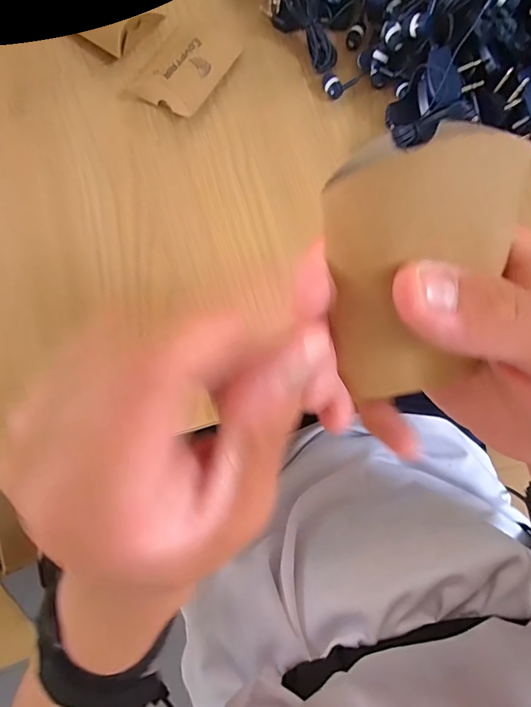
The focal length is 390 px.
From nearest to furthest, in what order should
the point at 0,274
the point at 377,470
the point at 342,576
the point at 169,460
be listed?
the point at 169,460 < the point at 0,274 < the point at 342,576 < the point at 377,470

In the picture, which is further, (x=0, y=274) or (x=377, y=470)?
(x=377, y=470)

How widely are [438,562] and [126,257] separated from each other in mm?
348

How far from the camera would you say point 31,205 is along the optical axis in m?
0.289

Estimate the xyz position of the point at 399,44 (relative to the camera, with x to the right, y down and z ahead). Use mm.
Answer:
(93, -215, 271)

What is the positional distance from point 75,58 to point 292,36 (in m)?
0.175

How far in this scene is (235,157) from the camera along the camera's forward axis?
299 mm

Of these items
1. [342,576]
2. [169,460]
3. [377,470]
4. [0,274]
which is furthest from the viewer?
[377,470]

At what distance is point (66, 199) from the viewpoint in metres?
0.290

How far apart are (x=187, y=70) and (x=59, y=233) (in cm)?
15.6

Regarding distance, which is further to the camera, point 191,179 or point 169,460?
point 191,179

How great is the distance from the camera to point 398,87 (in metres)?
0.298

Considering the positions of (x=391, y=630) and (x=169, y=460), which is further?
(x=391, y=630)

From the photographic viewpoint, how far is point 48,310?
27.4 centimetres

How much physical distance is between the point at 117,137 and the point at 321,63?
168 millimetres

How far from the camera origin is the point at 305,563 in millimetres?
347

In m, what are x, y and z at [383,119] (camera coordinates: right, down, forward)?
(0.091, -0.180, 0.300)

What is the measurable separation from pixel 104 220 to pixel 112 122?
82 millimetres

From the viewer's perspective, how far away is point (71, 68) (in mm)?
312

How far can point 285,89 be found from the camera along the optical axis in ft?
1.012

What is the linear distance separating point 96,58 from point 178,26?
0.070 m

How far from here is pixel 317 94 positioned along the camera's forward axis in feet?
1.001

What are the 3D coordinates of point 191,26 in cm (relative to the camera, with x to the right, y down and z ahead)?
(-6.0, -26.2, 31.3)
